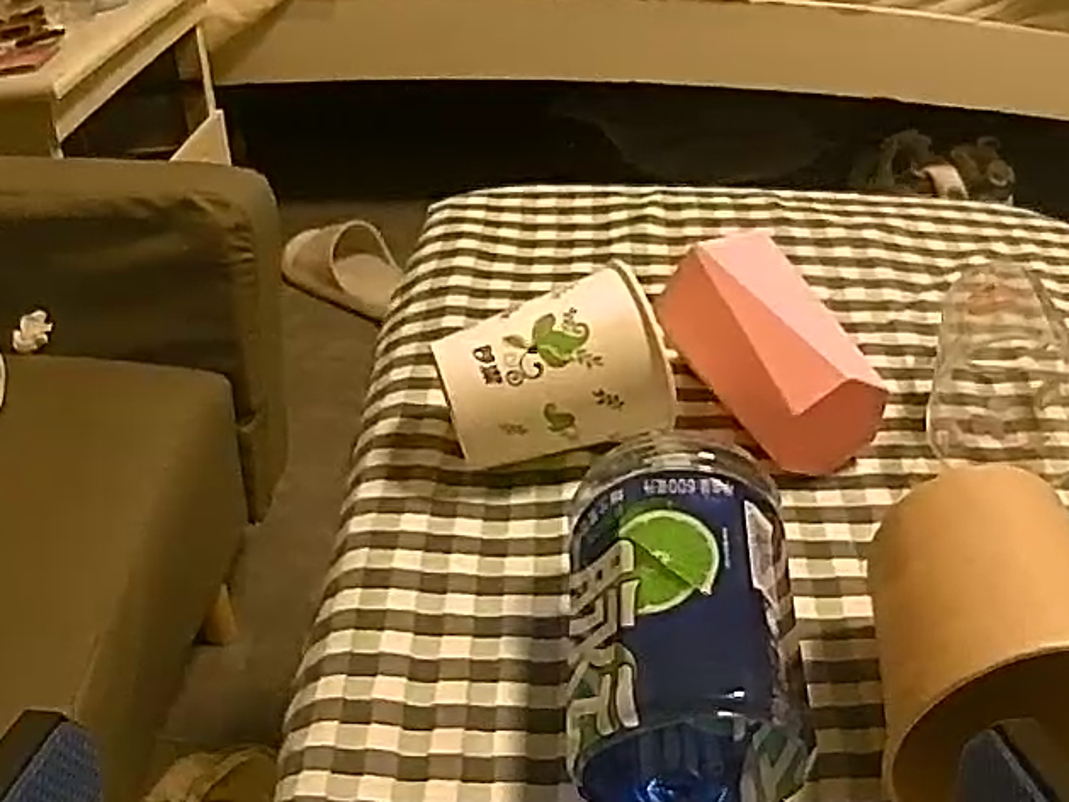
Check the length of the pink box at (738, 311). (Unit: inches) Approximately 4.2 inches
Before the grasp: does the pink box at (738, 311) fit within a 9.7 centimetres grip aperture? Yes
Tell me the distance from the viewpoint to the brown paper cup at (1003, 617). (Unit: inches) Approximately 9.6 inches
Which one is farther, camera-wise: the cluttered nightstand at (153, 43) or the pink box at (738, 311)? The cluttered nightstand
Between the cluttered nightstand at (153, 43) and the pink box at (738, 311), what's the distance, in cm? Approximately 103.0 centimetres
